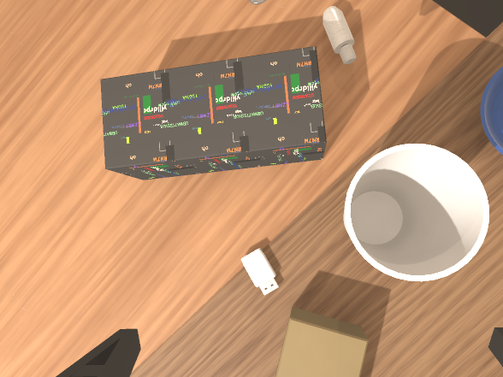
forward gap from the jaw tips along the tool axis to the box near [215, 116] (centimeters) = 17.6
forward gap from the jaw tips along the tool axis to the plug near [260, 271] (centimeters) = 16.6
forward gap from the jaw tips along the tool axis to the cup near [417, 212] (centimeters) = 15.2
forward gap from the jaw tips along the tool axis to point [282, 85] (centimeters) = 17.9
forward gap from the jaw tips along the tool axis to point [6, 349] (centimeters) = 17.0
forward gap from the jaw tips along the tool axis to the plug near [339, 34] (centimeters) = 23.8
